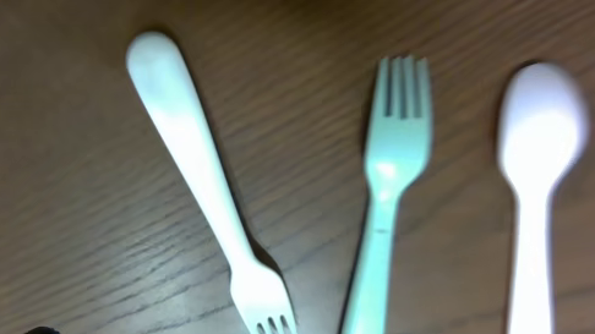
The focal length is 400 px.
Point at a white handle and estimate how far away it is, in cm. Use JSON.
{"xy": [158, 69], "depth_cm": 15.9}
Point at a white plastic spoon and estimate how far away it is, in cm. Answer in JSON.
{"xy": [544, 122], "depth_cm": 16.2}
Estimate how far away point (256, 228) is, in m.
0.185
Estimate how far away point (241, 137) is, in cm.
17.1
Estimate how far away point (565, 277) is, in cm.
19.4
